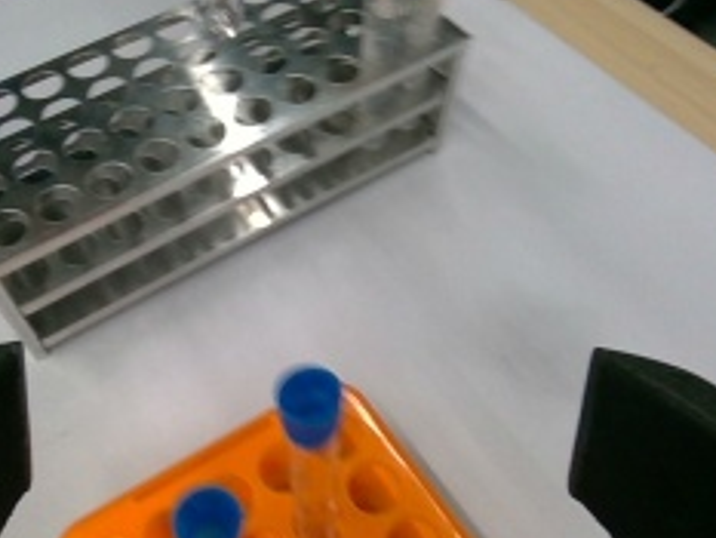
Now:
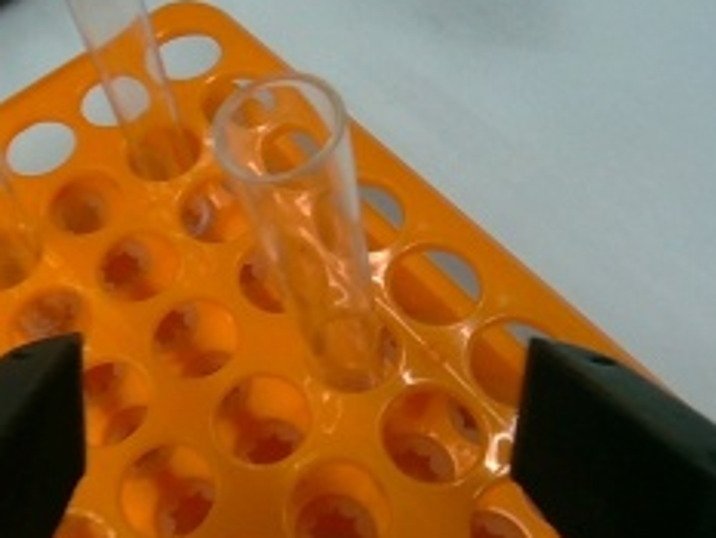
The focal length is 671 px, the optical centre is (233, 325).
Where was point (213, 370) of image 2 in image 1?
out of view
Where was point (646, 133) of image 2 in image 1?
hidden
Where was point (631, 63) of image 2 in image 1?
hidden
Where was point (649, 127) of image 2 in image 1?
hidden
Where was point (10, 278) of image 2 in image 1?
out of view
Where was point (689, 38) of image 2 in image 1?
hidden
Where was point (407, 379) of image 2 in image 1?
out of view
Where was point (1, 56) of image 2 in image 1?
[162, 334]
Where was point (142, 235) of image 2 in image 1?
out of view
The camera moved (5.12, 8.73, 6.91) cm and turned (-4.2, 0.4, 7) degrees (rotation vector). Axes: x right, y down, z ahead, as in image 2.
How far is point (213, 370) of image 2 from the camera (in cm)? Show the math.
In image 1: out of view, so can't triangulate
Depth ~ 13.9 cm
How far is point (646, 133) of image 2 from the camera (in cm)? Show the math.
In image 1: hidden, so can't triangulate
Depth ~ 20.3 cm
